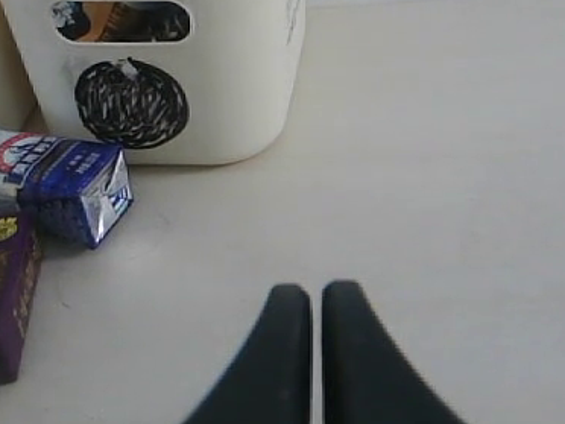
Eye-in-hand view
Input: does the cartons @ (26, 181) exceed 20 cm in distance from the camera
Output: yes
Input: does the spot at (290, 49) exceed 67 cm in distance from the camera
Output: no
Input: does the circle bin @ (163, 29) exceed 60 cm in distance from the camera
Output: no
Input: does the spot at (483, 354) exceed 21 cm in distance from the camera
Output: yes
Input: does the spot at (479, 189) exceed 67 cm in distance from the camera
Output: no
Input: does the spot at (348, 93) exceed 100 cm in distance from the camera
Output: no
